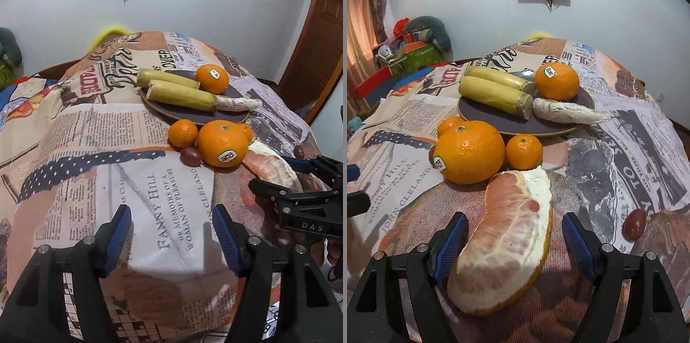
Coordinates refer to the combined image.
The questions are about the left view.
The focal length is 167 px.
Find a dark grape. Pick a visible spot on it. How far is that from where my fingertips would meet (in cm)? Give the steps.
Where the fingertips would meet: at (172, 209), depth ≈ 13.1 cm
Dark grape: at (190, 156), depth ≈ 18.6 cm
Forward = object depth − fingertip depth = 18.6 − 13.1 = 5.5 cm
Right of the fingertips ≈ 1.9 cm
Down from the fingertips ≈ -4.4 cm
Straight-line distance = √(forward² + right² + down²) = √(5.5² + 1.9² + (-4.4)²) = 7.3 cm
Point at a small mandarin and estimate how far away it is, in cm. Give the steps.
Pixel: (182, 133)
Edges: (167, 138), (198, 128)
Size in the image = √((198 − 167)² + (138 − 128)²) = 33 px
Actual size ≈ 3.9 cm
Depth = focal length × actual size ÷ size in the image = 167 × 3.9 ÷ 33 = 19.7 cm
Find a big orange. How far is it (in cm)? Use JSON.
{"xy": [222, 143], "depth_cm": 16.9}
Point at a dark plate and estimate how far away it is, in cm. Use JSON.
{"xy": [199, 114], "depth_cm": 25.6}
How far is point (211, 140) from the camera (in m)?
0.175
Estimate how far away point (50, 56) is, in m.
0.899
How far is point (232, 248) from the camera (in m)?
0.074
